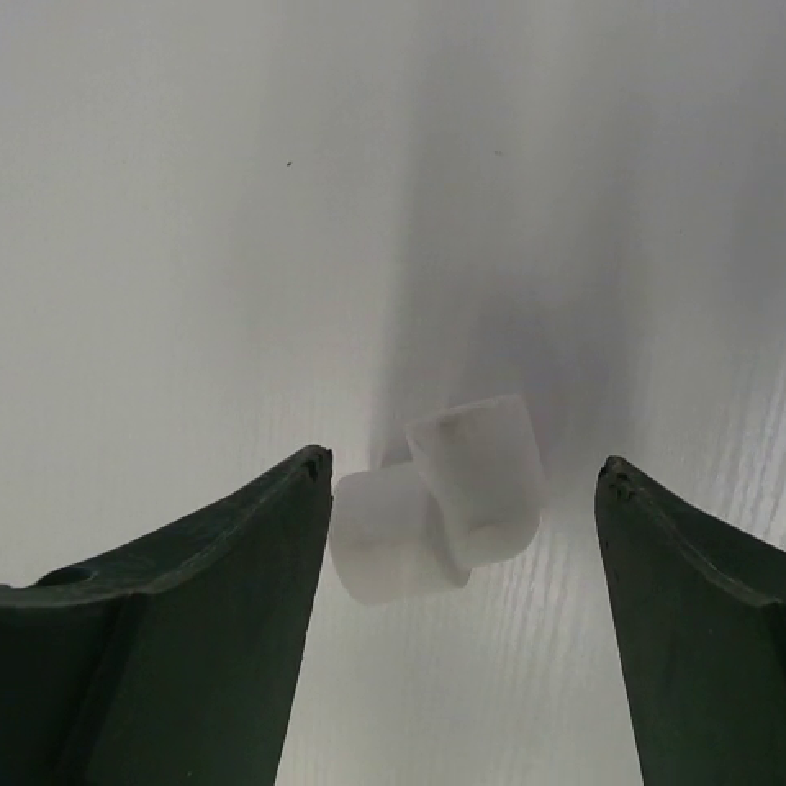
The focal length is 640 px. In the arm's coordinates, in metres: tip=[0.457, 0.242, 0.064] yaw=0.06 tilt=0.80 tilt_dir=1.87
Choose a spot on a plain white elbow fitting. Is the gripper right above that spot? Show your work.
Plain white elbow fitting: at (428, 519)
Where the gripper would land: (472, 459)
Offset right in the image ≈ -0.011 m
Offset up in the image ≈ -0.016 m
Image right, in the arm's axes = (cos(yaw), sin(yaw)) = (cos(0.06), sin(0.06)) = (0.998, 0.060)
Image up, in the arm's axes = (-sin(yaw), cos(yaw)) = (-0.060, 0.998)
Move = offset right × image right + offset up × image up = -0.011 × (0.998, 0.060) + (-0.016) × (-0.060, 0.998) = (-0.010, -0.017) m
New position = tip + move = (0.457, 0.242) + (-0.010, -0.017) = (0.447, 0.225) m
Distance to move = √((-0.010)² + (-0.017)²) = 0.01972 m
Lined up (within 0.02 m)? 0.01972 < 0.02, so yes
